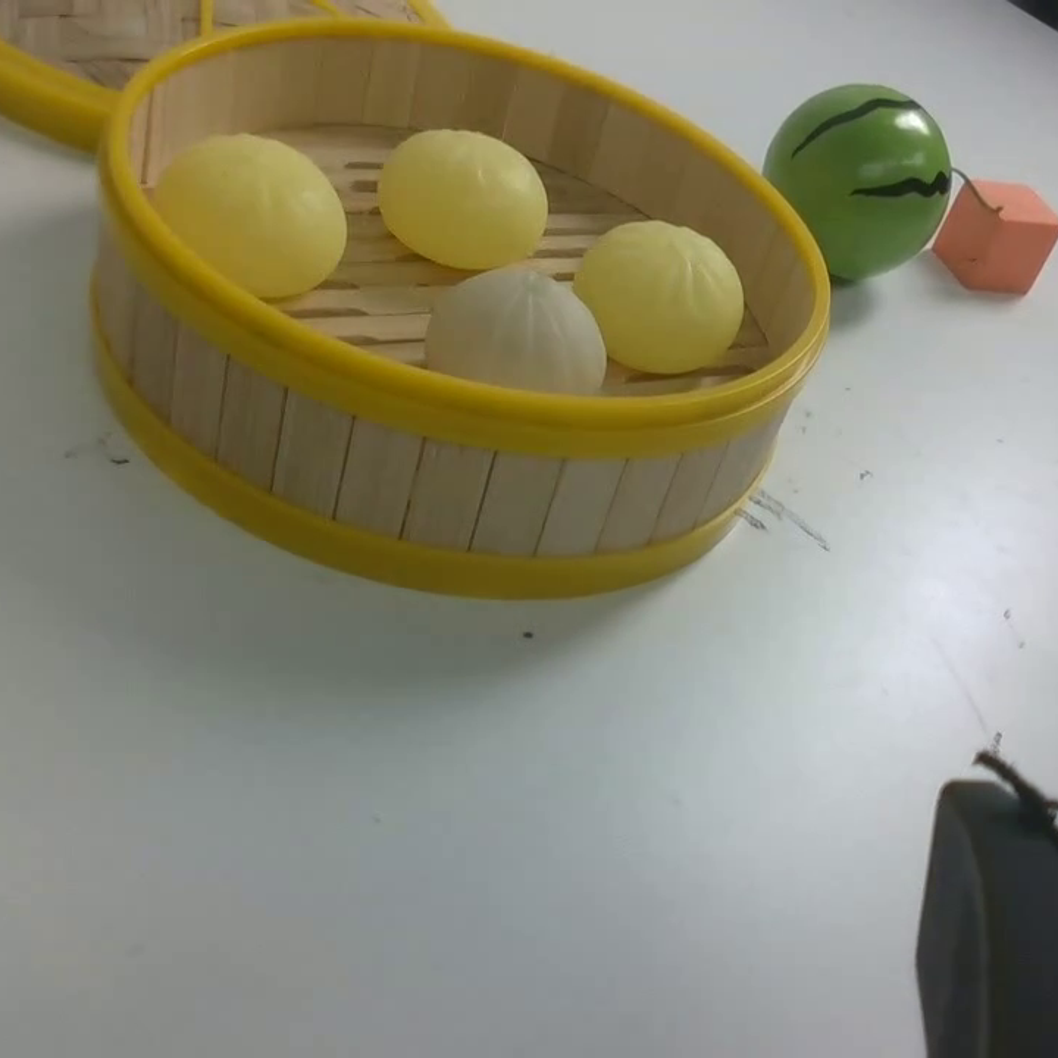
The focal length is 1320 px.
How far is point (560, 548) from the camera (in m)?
0.357
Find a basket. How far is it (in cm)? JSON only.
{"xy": [456, 412], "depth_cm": 32.0}
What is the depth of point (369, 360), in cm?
31.7
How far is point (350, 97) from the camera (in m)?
0.469
